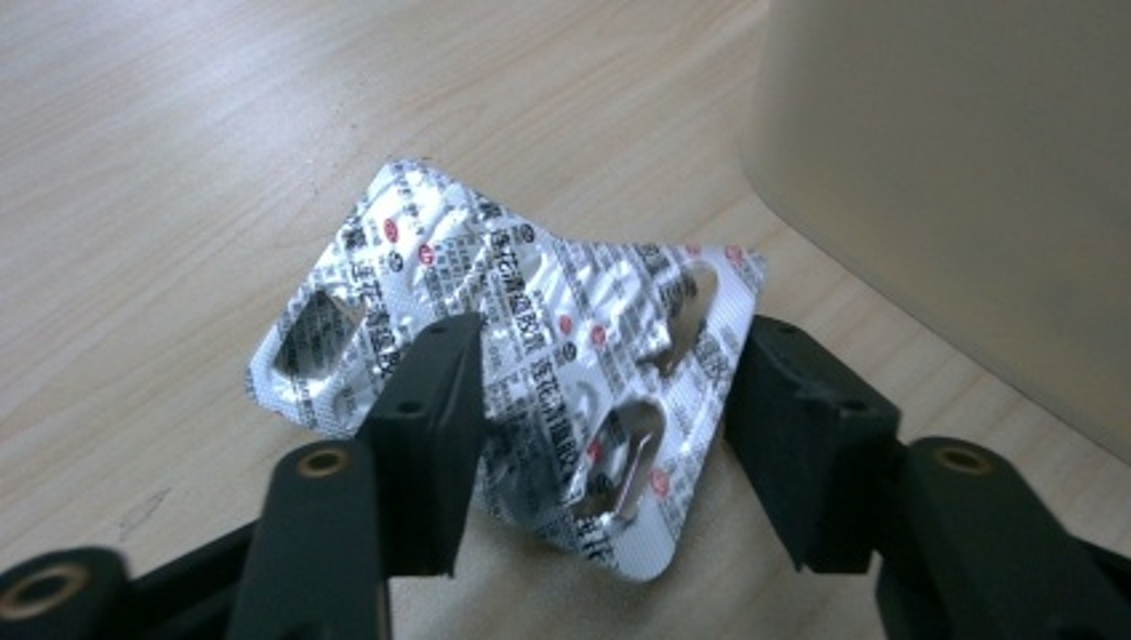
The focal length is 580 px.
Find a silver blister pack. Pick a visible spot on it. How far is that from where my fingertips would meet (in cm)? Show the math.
Where the fingertips would meet: pixel (614, 359), depth ≈ 11.4 cm
Silver blister pack: pixel (617, 321), depth ≈ 8.8 cm
Ahead = object depth − fingertip depth = 8.8 − 11.4 = -2.6 cm
Right of the fingertips ≈ -0.2 cm
Down from the fingertips ≈ -0.7 cm
Total distance = √(ahead² + right² + down²) = √((-2.6)² + (-0.2)² + (-0.7)²) = 2.7 cm
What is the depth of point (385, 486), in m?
0.07
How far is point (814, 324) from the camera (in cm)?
11.9
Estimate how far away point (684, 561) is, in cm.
10.3
